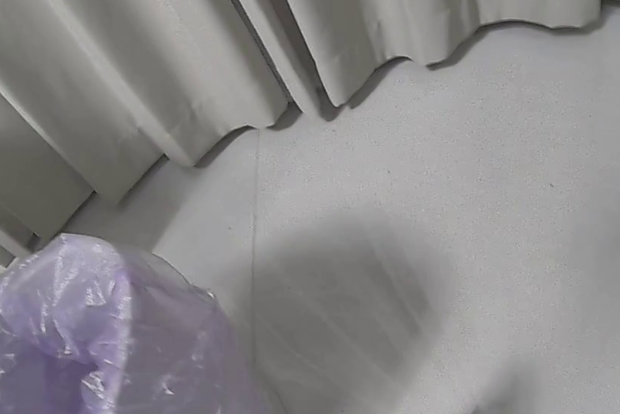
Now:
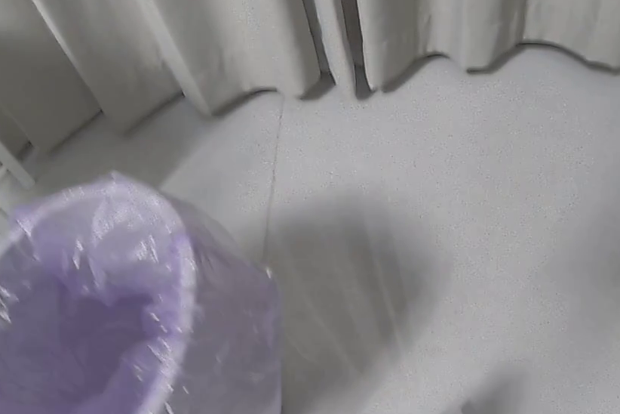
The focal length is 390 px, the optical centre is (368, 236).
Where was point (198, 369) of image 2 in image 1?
[125, 406]
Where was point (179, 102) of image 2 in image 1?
[163, 163]
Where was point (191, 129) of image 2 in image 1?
[178, 185]
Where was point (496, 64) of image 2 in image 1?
[458, 54]
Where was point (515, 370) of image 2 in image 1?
[523, 365]
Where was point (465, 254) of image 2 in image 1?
[452, 251]
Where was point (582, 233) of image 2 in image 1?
[577, 201]
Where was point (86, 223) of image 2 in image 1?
[48, 288]
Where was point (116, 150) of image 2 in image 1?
[113, 223]
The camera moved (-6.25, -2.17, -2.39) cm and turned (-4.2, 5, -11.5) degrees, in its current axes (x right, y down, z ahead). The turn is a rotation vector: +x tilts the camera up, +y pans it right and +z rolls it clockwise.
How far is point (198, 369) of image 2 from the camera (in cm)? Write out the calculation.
In image 1: (125, 406)
Lens distortion: too large to triangulate
Estimated depth ≈ 18.4 cm
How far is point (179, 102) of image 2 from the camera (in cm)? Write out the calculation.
In image 1: (163, 163)
Lens distortion: too large to triangulate
Estimated depth ≈ 74.4 cm
